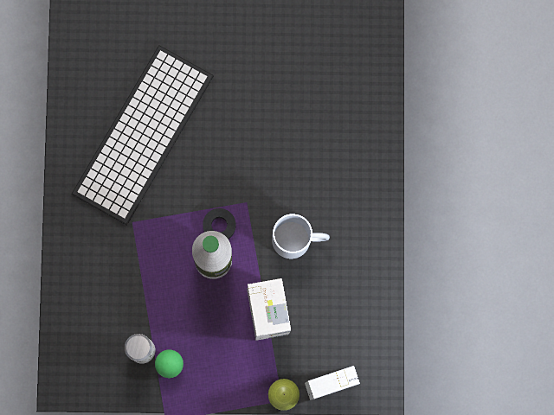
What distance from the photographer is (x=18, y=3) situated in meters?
4.012

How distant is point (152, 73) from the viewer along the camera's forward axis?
3208 millimetres

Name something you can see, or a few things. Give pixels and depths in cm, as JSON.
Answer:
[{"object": "box", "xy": [331, 382], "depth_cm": 298.6}]

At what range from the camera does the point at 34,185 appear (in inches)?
155.46

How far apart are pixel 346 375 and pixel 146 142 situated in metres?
0.639

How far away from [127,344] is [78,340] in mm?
175

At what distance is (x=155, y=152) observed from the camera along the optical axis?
125.43 inches

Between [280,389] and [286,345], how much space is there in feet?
0.353

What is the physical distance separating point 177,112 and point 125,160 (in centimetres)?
14.6

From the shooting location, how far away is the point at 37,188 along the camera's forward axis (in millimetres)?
3948

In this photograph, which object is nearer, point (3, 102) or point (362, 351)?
point (362, 351)

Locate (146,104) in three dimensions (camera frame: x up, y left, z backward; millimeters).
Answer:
(213, 268, -3202)

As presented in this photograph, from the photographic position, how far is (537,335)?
3927mm

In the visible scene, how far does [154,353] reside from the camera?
10.250 feet

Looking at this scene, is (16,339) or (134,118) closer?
(134,118)

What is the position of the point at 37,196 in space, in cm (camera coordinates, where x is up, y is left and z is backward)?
(2.7, 60.6, -394.5)

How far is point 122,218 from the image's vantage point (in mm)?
3169
